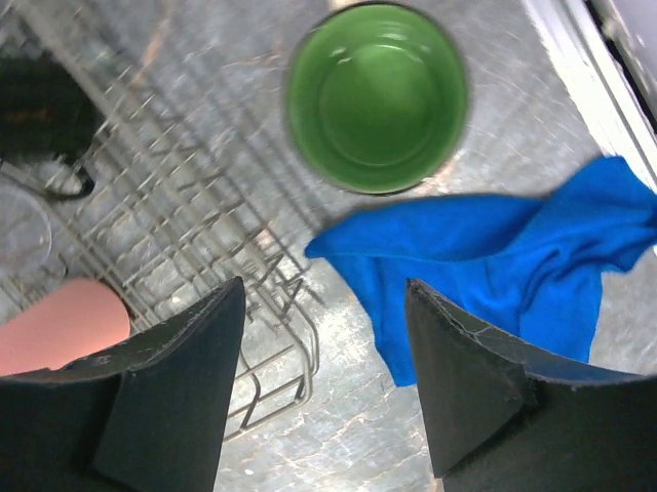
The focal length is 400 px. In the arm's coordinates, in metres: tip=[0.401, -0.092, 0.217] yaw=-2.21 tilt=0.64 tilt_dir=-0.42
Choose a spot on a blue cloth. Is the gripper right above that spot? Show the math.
Blue cloth: pixel (520, 261)
Going straight down, the gripper lands at: (362, 204)
Gap right in the image ≈ 0.132 m
Gap up in the image ≈ -0.043 m
Image right, in the arm's axes = (cos(yaw), sin(yaw)) = (cos(-2.21), sin(-2.21)) = (-0.597, -0.803)
Image up, in the arm's axes = (-sin(yaw), cos(yaw)) = (0.803, -0.597)
Move = gap right * image right + gap up * image up = 0.132 * (-0.597, -0.803) + (-0.043) * (0.803, -0.597) = (-0.113, -0.080) m
Target = tip + move = (0.401, -0.092) + (-0.113, -0.080) = (0.288, -0.172) m
Distance to move = sqrt((-0.113)^2 + (-0.080)^2) = 0.138 m
Lined up (within 0.02 m)? 0.138 >= 0.02, so no
